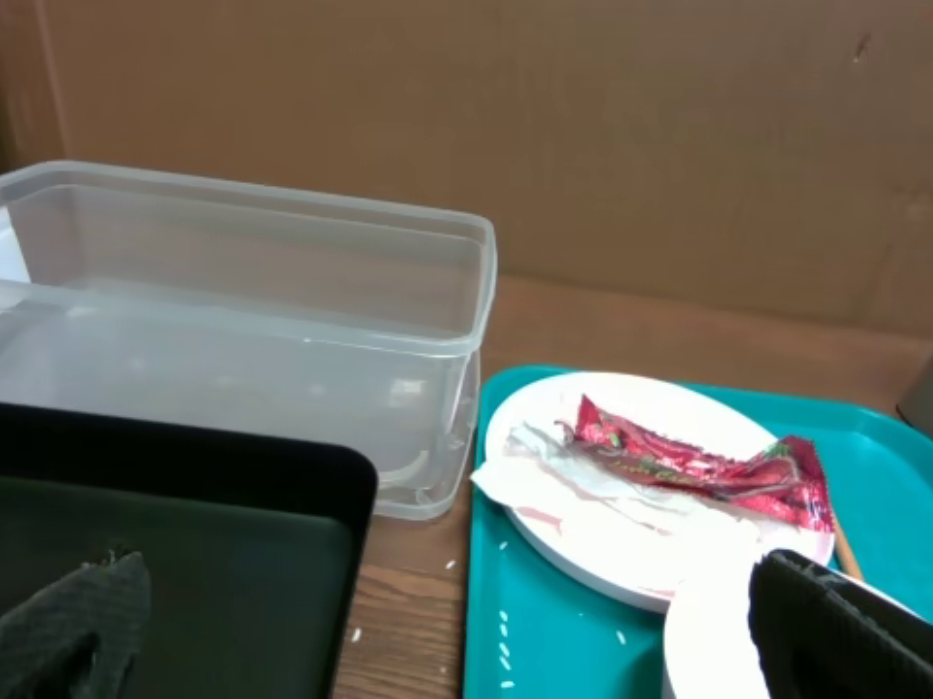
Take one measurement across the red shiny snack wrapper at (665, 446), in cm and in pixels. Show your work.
Real size ≈ 12.9 cm
Edge pixels: (578, 424), (826, 489)
Size in pixels = √((826 − 578)² + (489 − 424)²) = 256 px
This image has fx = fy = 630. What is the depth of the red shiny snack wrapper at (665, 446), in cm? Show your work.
Depth = focal length × real size ÷ size in pixels = 630 × 12.9 ÷ 256 = 31.7 cm
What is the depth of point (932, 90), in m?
0.502
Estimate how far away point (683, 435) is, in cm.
39.6
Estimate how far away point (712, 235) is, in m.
0.583
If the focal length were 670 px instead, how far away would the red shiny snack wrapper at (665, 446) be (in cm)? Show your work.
Depth = focal length × real size ÷ size in pixels = 670 × 12.9 ÷ 256 = 33.8 cm
